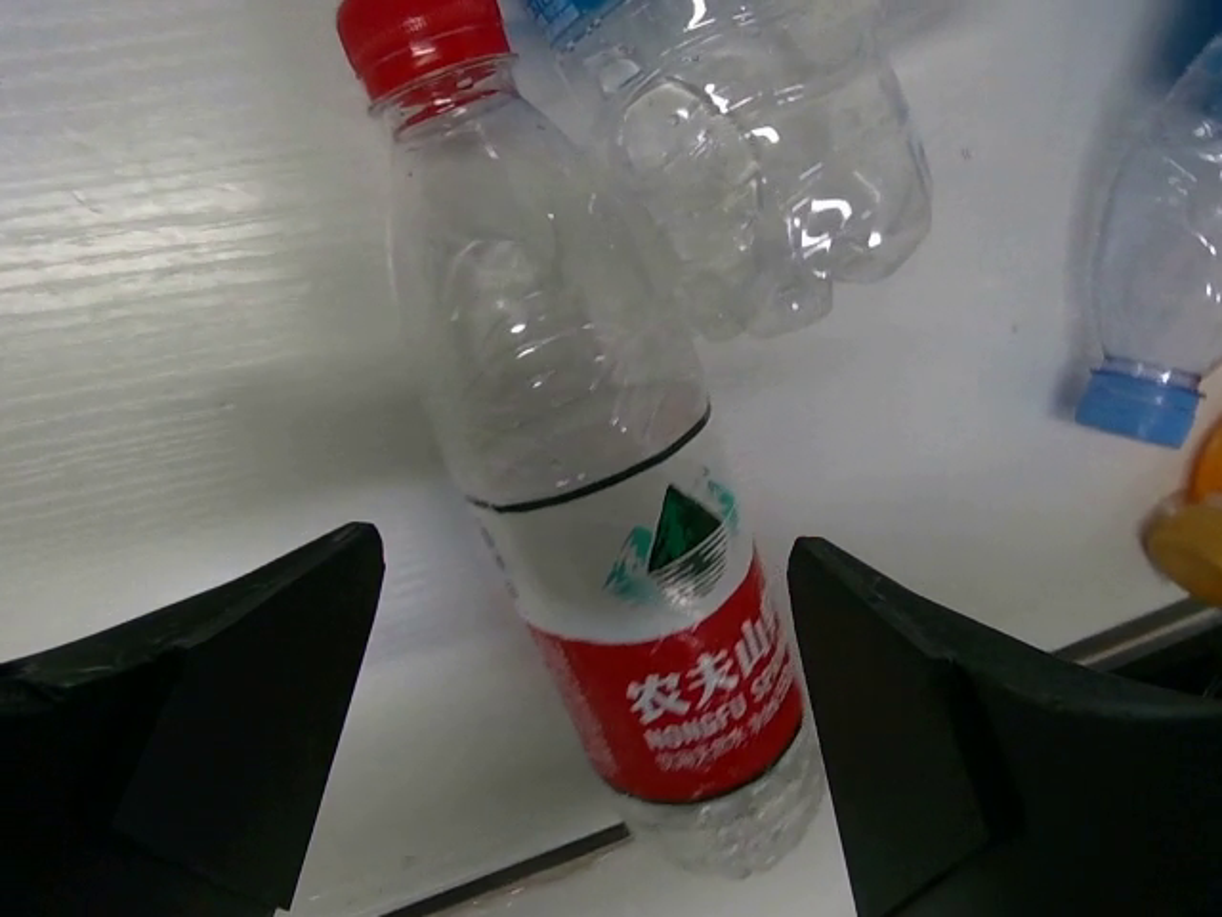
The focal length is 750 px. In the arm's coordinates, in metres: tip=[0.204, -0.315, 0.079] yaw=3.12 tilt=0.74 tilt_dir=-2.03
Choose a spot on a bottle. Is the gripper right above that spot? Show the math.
Bottle: at (566, 396)
Where the gripper would land: (570, 539)
Error right in the picture ~ 0.000 m
Error up in the picture ~ 0.029 m
Picture right, in the arm's axes = (cos(yaw), sin(yaw)) = (cos(3.12), sin(3.12)) = (-1.000, 0.022)
Picture up, in the arm's axes = (-sin(yaw), cos(yaw)) = (-0.022, -1.000)
Move = error right * picture right + error up * picture up = 0.000 * (-1.000, 0.022) + 0.029 * (-0.022, -1.000) = (-0.001, -0.029) m
Goal = tip + move = (0.204, -0.315) + (-0.001, -0.029) = (0.203, -0.344) m
Distance to move = sqrt((-0.001)**2 + (-0.029)**2) = 0.029 m
Lined up (within 0.02 m)? 0.029 >= 0.02, so no
